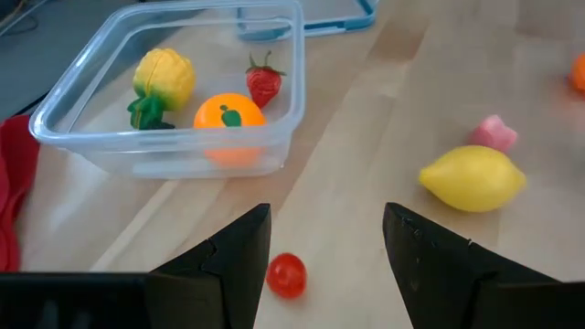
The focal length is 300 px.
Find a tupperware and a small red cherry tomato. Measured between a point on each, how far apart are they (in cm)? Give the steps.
Tupperware: pixel (98, 114), depth ~ 27.9 cm
Small red cherry tomato: pixel (287, 272), depth ~ 16.4 cm
Difference across the image ~ 21.3 cm
Depth difference = 27.9 - 16.4 = 11.5 cm
Distance = sqrt(difference across the image**2 + depth difference**2) = sqrt(21.3**2 + 11.5**2) = 24.2 cm
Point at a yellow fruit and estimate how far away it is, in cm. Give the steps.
Location: (473, 178)
Edges: (447, 203), (499, 152)
Size in the image = sqrt((499 - 447)**2 + (203 - 152)**2) = 73 px
Real size ~ 4.5 cm
Distance from the camera = focal length * real size / size in the image = 300 * 4.5 / 73 = 18.5 cm
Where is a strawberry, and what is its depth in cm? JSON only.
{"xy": [262, 77], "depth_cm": 26.1}
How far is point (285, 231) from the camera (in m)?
0.20
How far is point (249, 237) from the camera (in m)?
0.09
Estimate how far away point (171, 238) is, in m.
0.20
